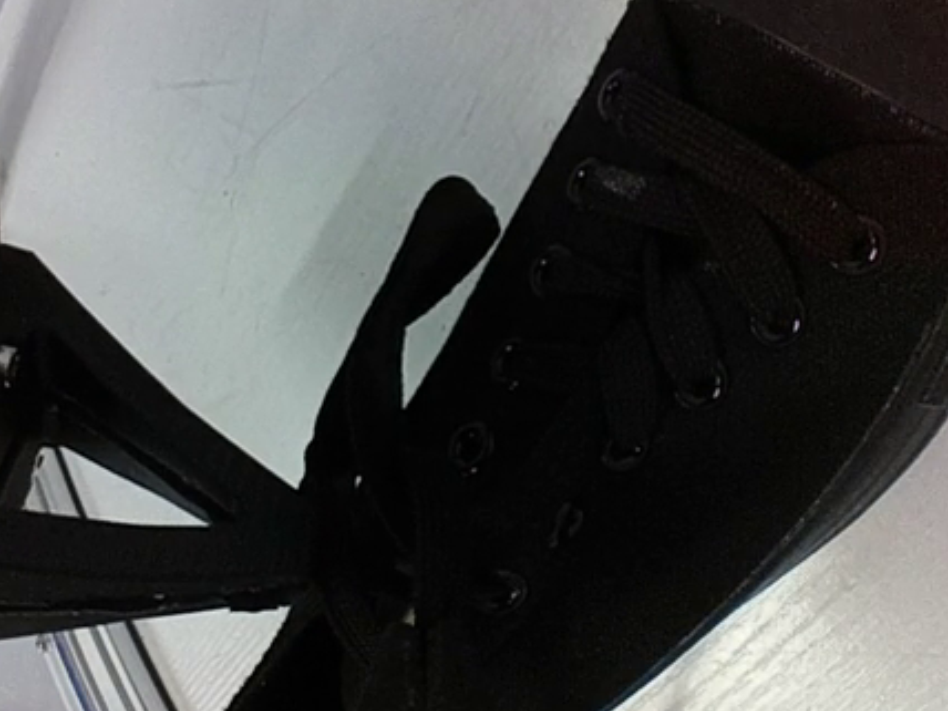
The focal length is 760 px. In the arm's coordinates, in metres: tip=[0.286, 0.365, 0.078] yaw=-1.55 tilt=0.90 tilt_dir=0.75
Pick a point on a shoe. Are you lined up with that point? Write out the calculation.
Shoe: pixel (743, 295)
Going straight down, the gripper lands at: (573, 588)
Gap right in the picture ~ 0.030 m
Gap up in the picture ~ 0.048 m
Picture right, in the arm's axes = (cos(yaw), sin(yaw)) = (cos(-1.55), sin(-1.55)) = (0.021, -1.000)
Picture up, in the arm's axes = (-sin(yaw), cos(yaw)) = (1.000, 0.021)
Move = gap right * picture right + gap up * picture up = 0.030 * (0.021, -1.000) + 0.048 * (1.000, 0.021) = (0.049, -0.029) m
Goal = tip + move = (0.286, 0.365) + (0.049, -0.029) = (0.335, 0.336) m
Distance to move = sqrt(0.049**2 + (-0.029)**2) = 0.057 m
Lined up (within 0.02 m)? 0.057 >= 0.02, so no
